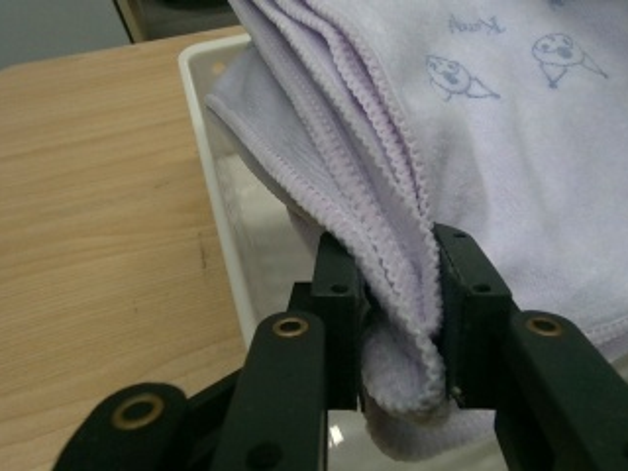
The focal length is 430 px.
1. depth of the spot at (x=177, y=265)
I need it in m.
0.277 metres
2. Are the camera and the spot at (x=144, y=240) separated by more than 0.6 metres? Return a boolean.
false
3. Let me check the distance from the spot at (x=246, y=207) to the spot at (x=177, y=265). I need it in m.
0.059 metres
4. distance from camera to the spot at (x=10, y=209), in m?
0.316 metres
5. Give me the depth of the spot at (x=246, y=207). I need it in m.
0.298 metres
